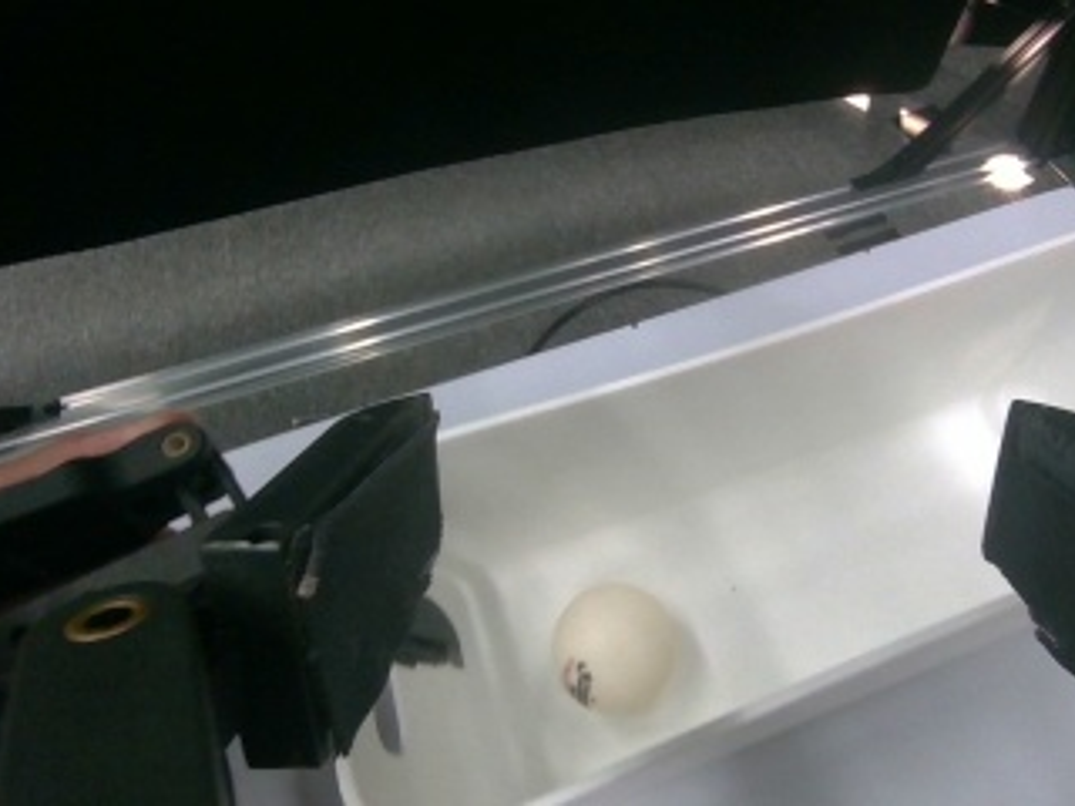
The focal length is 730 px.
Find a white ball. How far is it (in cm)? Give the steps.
Position in the image: (616, 649)
Endpoints: (586, 707), (643, 593)
Size in the image = √((643 - 586)² + (707 - 593)²) = 127 px
Physical size ≈ 4.4 cm
Distance = focal length × physical size / size in the image = 730 × 4.4 / 127 = 25.3 cm
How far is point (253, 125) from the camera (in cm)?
99.2
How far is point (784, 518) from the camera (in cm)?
28.9
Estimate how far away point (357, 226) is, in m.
1.287
